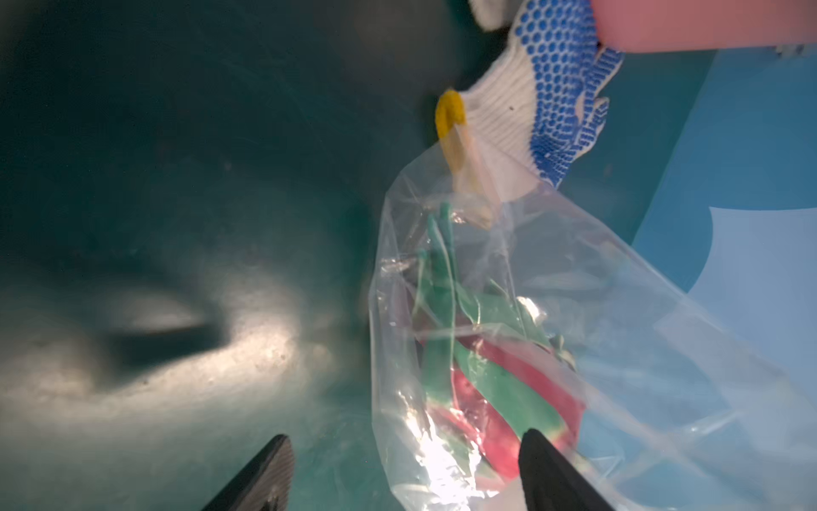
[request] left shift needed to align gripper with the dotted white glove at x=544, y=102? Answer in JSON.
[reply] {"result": false}
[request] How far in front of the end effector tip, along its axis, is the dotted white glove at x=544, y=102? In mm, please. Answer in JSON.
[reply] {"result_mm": 97}
